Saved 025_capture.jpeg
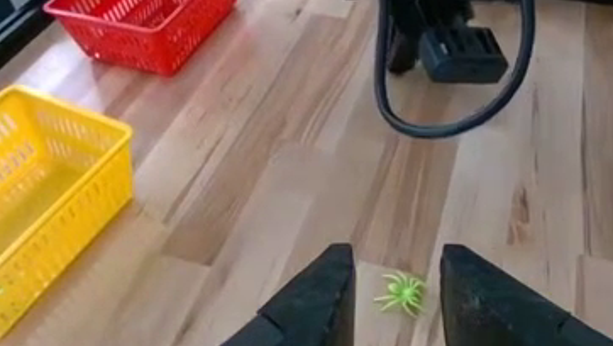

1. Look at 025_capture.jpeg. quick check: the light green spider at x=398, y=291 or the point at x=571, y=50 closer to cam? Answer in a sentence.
Out of the light green spider at x=398, y=291 and the point at x=571, y=50, closest to the camera is the light green spider at x=398, y=291.
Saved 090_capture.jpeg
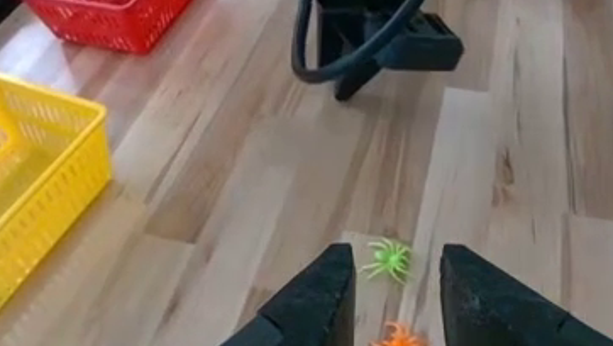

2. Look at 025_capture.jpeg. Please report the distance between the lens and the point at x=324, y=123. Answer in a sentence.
Relative to the camera, the point at x=324, y=123 sits at a depth of 43.5 centimeters.
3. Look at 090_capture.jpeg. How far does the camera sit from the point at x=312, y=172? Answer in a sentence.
The distance between the lens and the point at x=312, y=172 is 37.9 centimeters.
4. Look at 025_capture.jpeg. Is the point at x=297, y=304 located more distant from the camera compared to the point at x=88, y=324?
No
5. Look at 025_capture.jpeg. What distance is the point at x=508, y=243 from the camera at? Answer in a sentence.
Along the camera's viewing axis, the point at x=508, y=243 is 34.6 centimeters out.
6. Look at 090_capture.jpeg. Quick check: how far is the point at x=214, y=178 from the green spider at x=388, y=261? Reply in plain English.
Straight-line distance, the point at x=214, y=178 to the green spider at x=388, y=261: 13.5 centimeters.
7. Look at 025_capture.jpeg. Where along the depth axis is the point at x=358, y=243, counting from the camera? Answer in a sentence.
The point at x=358, y=243 has a depth from the camera of 35.6 centimeters.
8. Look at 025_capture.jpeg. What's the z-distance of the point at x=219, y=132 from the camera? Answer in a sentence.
The distance from the camera to the point at x=219, y=132 comes out to 43.7 centimeters.
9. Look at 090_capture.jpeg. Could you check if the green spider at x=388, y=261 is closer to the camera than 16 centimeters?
No
